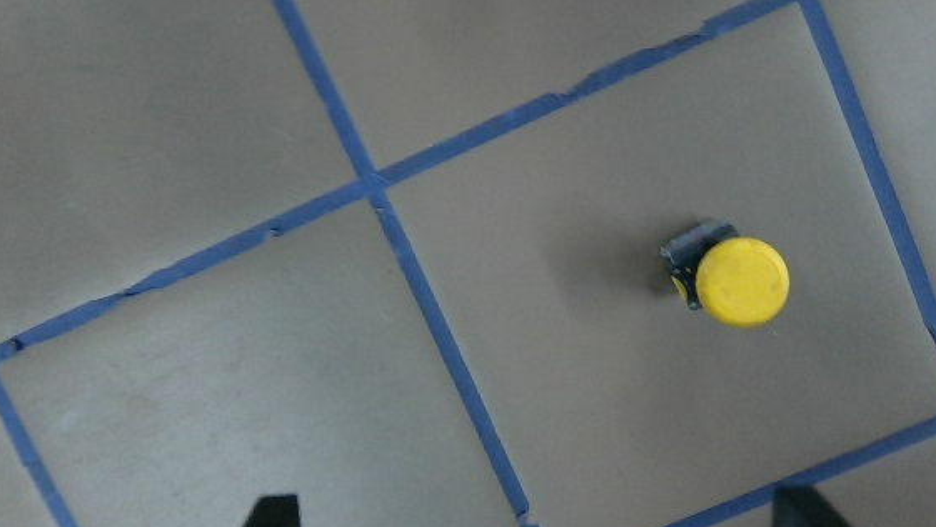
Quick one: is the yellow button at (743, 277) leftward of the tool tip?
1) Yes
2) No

2

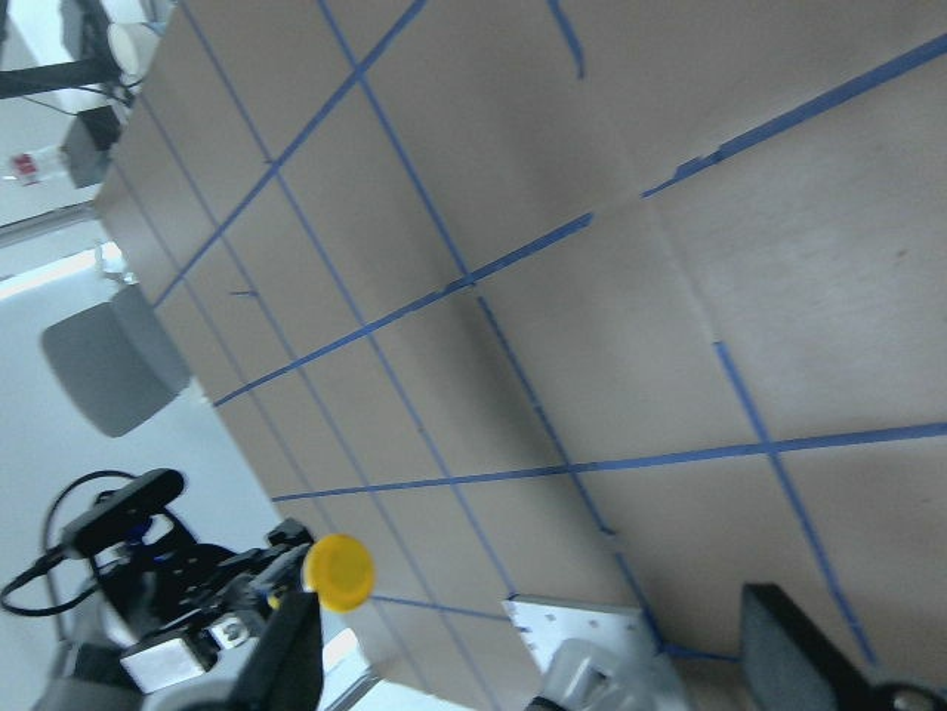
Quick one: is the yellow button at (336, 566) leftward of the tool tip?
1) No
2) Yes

2

